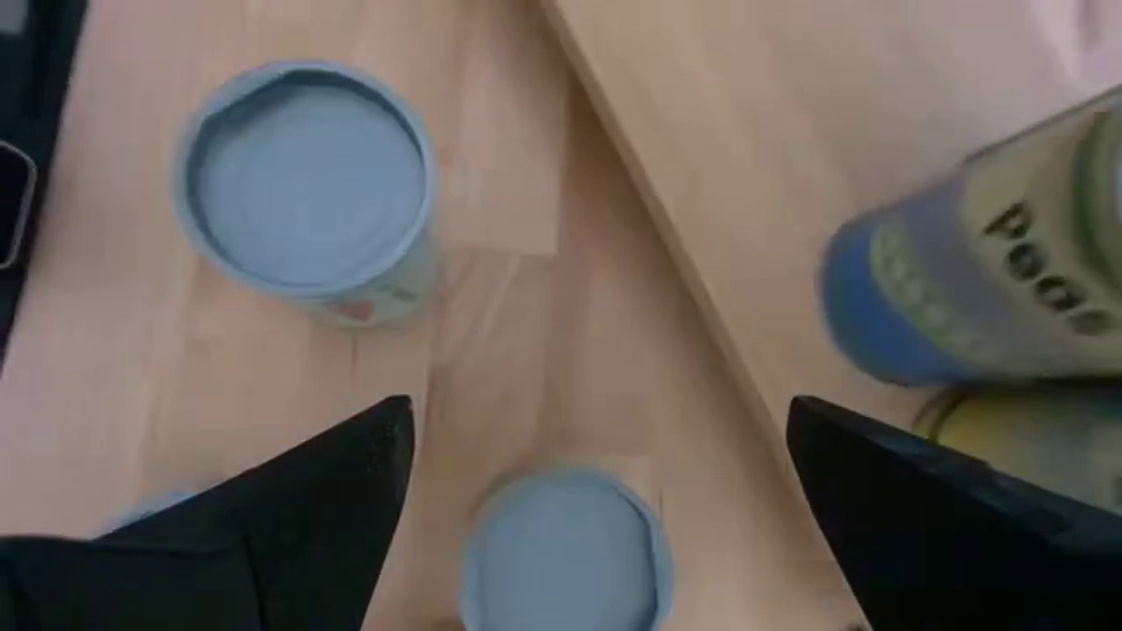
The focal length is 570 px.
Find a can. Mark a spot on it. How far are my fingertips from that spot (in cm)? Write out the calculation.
Where the fingertips would meet: pixel (613, 416), depth ≈ 10.9 cm
Can: pixel (305, 165), depth ≈ 14.9 cm
Forward = object depth − fingertip depth = 14.9 − 10.9 = 4.0 cm
Right of the fingertips ≈ -7.7 cm
Down from the fingertips ≈ -5.9 cm
Total distance = √(forward² + right² + down²) = √(4.0² + (-7.7)² + (-5.9)²) = 10.5 cm
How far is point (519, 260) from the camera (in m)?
0.24
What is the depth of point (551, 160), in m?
0.25
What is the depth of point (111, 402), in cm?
20.5
